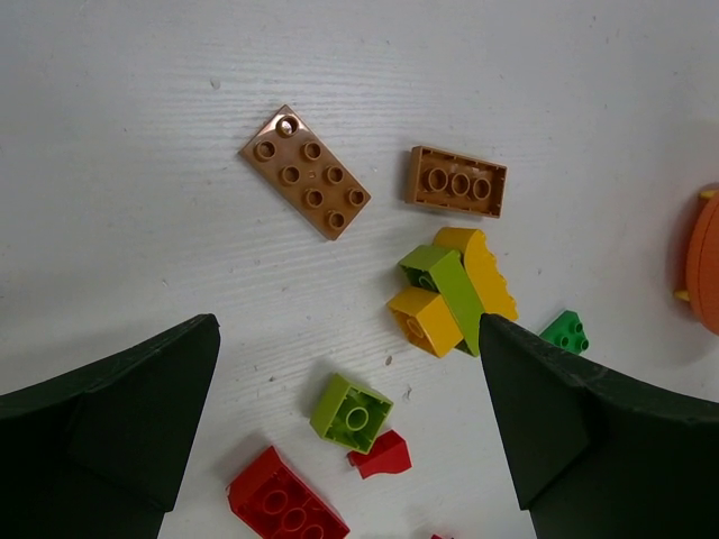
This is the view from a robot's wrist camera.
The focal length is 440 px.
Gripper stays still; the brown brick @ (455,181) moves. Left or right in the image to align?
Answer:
left
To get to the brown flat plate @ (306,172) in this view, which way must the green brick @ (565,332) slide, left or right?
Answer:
left
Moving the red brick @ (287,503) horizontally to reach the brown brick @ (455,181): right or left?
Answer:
right
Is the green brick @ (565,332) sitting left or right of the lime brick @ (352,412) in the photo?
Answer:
right
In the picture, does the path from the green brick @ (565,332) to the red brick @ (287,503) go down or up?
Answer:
down
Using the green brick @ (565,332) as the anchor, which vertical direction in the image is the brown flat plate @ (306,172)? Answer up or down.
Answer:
up
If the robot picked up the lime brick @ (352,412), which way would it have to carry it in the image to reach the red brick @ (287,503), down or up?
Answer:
down
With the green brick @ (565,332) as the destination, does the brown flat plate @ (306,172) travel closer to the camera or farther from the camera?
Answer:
farther
